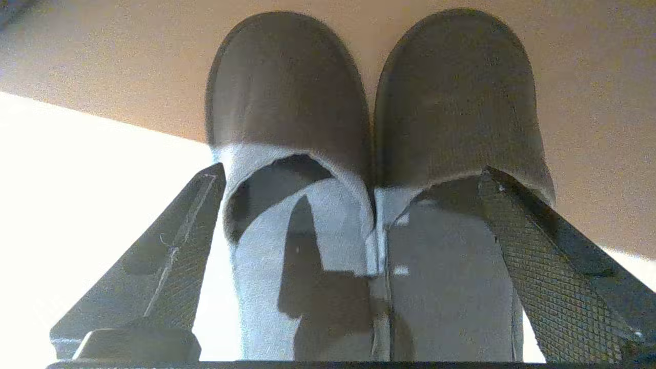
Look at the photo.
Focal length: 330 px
[INFO] camera depth of the point at (371,113) (m): 0.231
[INFO] estimated 3D distance, the point at (342,114) to the point at (430,88) (m): 0.055
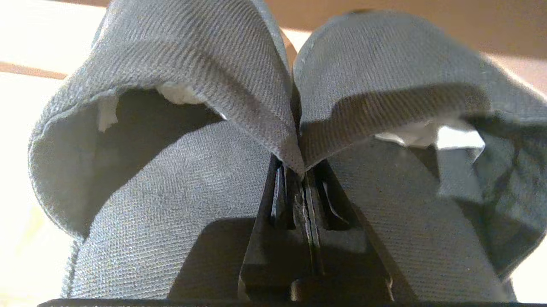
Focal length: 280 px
[INFO] camera depth of the point at (524,57) (m): 0.206
[INFO] estimated 3D distance, the point at (524,57) to the point at (483,38) (m): 0.033
